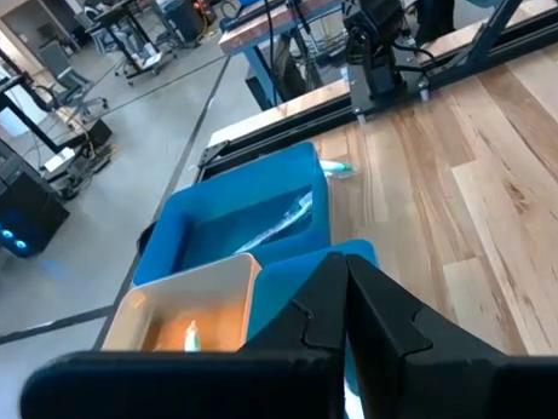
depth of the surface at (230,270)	46 centimetres
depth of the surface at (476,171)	45 centimetres
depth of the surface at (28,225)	318 centimetres
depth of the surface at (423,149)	53 centimetres
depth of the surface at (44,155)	443 centimetres
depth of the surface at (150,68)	558 centimetres
